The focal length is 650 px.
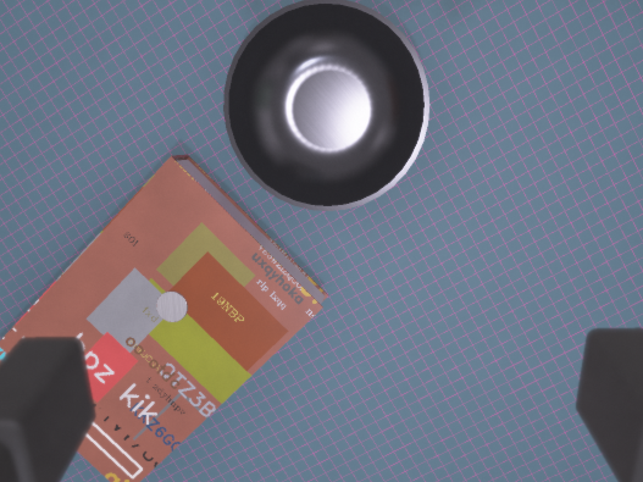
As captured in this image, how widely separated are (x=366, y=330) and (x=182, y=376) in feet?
0.404

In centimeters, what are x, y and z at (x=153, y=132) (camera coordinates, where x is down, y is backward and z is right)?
(-7.0, -42.8, -10.9)

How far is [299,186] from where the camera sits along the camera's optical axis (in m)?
0.402

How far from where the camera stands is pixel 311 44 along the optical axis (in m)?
0.398

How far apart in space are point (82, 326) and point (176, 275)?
0.236 ft

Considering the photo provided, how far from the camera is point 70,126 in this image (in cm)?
43.4

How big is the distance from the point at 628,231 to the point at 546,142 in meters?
0.077

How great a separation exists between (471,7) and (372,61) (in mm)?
67

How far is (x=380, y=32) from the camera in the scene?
14.87 inches

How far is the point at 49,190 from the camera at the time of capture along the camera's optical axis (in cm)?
44.3

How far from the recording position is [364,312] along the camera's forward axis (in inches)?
16.90

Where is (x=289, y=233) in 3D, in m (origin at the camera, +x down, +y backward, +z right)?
(-0.005, -0.427, -0.021)

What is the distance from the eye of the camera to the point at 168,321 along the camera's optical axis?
41.1 cm

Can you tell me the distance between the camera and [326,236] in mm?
424
